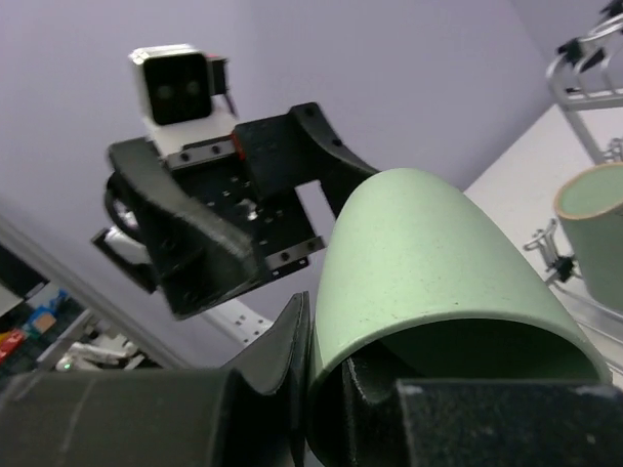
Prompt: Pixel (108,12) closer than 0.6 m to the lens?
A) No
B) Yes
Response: A)

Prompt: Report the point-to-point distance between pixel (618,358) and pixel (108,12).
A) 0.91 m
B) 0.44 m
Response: A)

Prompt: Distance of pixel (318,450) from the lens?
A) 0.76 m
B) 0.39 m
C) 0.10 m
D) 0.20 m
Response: C)

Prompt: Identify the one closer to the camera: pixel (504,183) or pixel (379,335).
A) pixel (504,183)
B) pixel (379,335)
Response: B)

